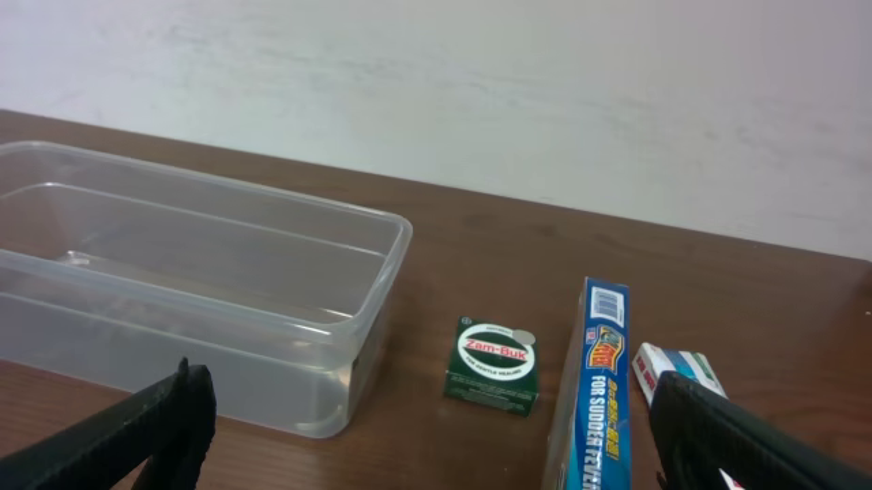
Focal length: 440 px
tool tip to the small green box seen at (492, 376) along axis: 16 cm
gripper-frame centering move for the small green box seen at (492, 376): Right by 4 cm, down by 13 cm
